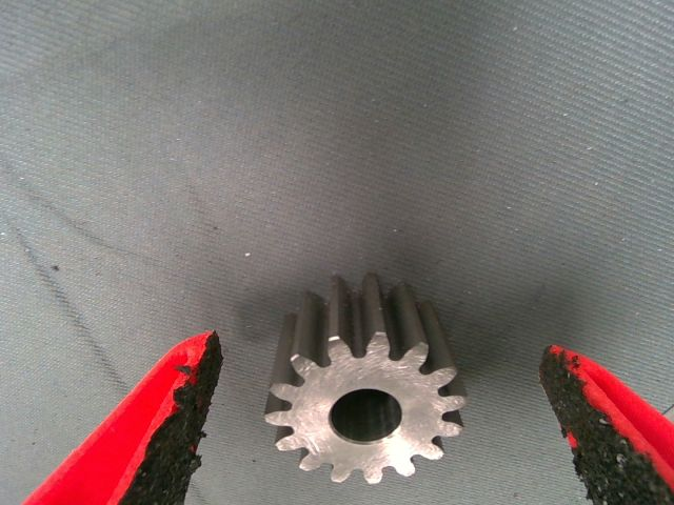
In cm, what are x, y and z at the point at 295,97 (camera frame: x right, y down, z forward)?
(-1.0, -3.2, 8.3)

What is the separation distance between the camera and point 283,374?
84 mm

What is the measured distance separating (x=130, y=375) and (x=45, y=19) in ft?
0.277

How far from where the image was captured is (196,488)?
0.433 feet

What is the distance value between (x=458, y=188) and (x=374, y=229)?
2.1cm

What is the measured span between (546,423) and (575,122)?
0.087m

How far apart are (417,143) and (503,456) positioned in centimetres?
10.2

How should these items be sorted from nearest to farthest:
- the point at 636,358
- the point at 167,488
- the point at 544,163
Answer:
the point at 167,488
the point at 544,163
the point at 636,358

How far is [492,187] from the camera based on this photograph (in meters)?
0.092

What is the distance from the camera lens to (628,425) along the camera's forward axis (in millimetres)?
69

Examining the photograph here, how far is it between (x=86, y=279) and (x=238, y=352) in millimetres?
41

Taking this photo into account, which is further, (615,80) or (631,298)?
(631,298)

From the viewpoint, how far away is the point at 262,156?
0.087m

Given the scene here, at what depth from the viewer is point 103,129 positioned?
0.084 m

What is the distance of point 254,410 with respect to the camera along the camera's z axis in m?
0.118

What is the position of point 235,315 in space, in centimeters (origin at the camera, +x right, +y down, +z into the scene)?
(-2.7, 1.4, 10.4)

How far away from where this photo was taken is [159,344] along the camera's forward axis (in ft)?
0.352

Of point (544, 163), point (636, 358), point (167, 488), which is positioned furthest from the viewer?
point (636, 358)

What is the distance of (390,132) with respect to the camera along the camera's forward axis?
0.282 feet

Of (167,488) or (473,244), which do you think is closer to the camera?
(167,488)

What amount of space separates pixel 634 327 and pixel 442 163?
71 mm

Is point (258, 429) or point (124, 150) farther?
point (258, 429)

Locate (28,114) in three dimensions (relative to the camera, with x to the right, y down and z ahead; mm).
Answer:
(-64, -29, 83)
